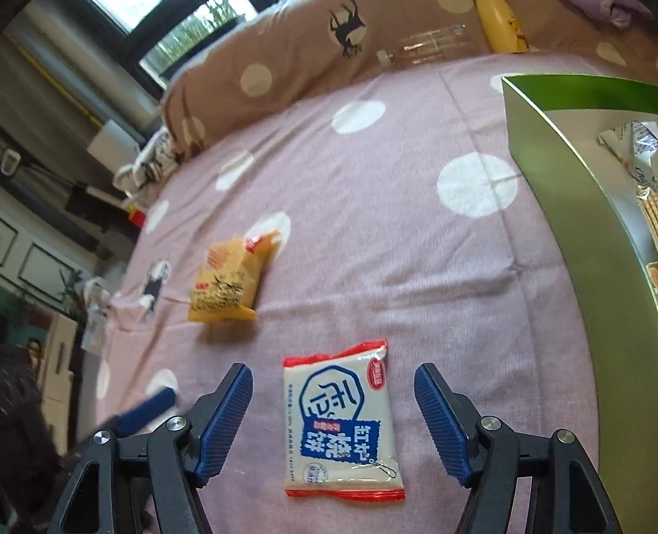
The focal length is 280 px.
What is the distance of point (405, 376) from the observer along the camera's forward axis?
149mm

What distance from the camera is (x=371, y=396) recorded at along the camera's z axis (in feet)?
0.473

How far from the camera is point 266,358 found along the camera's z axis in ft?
0.660

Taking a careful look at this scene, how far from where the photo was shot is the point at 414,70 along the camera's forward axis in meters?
0.339

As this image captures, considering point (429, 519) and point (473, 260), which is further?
point (473, 260)

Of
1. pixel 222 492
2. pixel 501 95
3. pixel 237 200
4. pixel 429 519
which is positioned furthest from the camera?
pixel 237 200

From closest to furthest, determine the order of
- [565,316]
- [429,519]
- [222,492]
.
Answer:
[429,519] → [565,316] → [222,492]

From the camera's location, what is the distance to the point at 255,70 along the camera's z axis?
1.454ft

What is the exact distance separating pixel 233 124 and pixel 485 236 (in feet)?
1.817

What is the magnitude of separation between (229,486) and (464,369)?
0.609ft

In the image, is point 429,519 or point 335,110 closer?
point 429,519

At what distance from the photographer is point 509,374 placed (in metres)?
0.120

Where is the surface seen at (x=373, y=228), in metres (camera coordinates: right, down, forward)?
(0.034, -0.030, 0.217)

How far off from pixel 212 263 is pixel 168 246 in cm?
18.4

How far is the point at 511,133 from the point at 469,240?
0.336 ft

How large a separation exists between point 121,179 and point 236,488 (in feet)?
2.362

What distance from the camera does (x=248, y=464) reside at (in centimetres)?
15.8

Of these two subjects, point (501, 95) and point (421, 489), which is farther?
point (501, 95)

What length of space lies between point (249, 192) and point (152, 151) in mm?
463

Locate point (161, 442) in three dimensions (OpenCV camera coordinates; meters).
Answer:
(-0.048, 0.048, 0.058)

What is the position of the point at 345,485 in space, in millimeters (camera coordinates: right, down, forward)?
(8, 118, 119)

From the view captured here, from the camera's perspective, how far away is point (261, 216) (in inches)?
11.70

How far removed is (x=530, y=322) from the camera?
0.419ft
